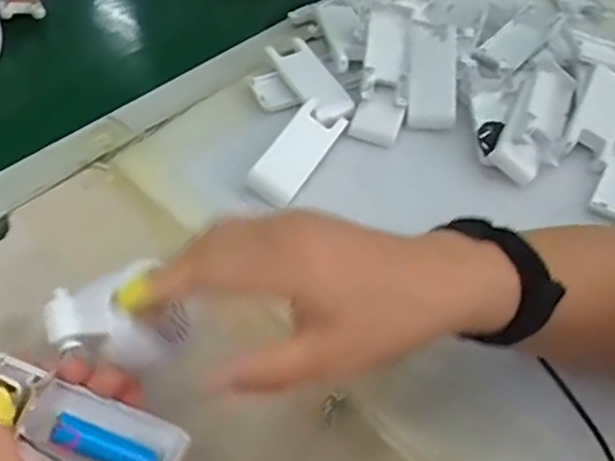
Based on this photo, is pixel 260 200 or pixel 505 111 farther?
pixel 505 111

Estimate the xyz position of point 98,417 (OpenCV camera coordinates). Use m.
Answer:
(-0.100, 0.089, 0.293)

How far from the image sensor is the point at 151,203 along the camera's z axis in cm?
46.3

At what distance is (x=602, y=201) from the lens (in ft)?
1.583

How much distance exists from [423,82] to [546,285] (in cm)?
27.2

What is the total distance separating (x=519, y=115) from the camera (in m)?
0.494

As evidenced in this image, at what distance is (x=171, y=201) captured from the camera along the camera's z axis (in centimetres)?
46.5

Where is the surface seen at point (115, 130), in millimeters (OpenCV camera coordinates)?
(-160, -84, 510)

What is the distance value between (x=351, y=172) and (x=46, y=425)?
12.47 inches

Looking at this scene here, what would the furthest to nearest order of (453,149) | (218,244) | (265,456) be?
(453,149)
(265,456)
(218,244)

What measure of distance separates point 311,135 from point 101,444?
29.2 centimetres

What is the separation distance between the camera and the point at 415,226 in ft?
1.698

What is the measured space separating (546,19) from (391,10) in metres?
0.158

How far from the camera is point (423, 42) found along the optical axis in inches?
21.47

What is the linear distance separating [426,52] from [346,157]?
11.7 cm

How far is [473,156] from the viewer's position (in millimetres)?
509

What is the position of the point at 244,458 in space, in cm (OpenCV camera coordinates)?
(-3.5, 12.8, 35.2)

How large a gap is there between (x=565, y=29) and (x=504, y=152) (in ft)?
0.487

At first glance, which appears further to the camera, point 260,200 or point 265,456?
point 260,200

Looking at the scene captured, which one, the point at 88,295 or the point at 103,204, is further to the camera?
the point at 103,204

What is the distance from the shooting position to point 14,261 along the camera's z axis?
43.2 cm

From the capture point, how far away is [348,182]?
20.51 inches

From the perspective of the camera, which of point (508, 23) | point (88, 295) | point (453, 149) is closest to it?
point (88, 295)
